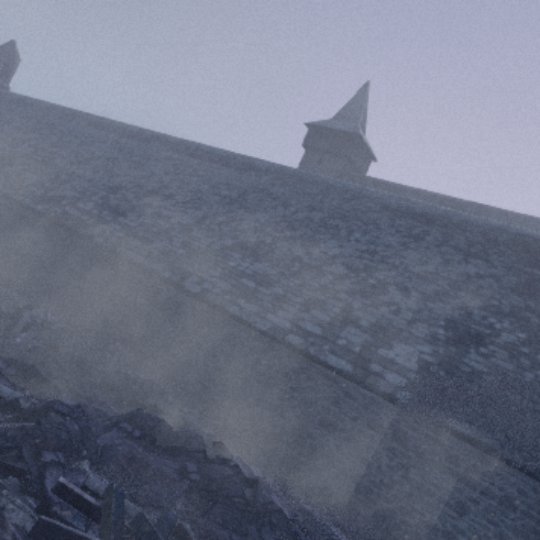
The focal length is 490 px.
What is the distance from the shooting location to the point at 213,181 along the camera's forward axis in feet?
69.3

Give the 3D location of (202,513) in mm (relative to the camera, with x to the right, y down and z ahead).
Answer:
(-1111, 3853, 8029)

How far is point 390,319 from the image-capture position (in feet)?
43.9

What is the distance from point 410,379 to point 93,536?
764cm

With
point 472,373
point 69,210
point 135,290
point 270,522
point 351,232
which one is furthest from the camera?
point 69,210

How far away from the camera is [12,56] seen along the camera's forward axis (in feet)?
119

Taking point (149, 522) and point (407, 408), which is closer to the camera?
point (149, 522)

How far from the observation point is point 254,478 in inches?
397

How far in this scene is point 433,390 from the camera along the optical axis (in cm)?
1084

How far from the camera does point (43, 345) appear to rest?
1299 cm

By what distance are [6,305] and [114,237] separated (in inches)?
168

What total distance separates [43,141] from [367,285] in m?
20.6

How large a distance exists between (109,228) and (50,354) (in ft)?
26.3

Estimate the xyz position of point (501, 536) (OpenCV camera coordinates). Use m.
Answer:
(4.41, 5.07, 10.05)

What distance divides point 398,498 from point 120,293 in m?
10.2

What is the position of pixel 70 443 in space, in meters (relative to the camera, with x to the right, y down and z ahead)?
(-3.10, 2.65, 7.55)

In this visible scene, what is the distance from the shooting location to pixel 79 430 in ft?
26.7

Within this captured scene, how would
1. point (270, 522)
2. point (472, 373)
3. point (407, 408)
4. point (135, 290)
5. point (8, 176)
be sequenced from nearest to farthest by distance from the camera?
point (270, 522)
point (407, 408)
point (472, 373)
point (135, 290)
point (8, 176)

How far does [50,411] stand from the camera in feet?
26.5

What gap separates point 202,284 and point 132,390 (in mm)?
4430

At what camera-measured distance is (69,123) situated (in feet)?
93.8

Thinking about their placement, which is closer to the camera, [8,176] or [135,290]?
[135,290]

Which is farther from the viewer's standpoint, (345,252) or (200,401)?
(345,252)
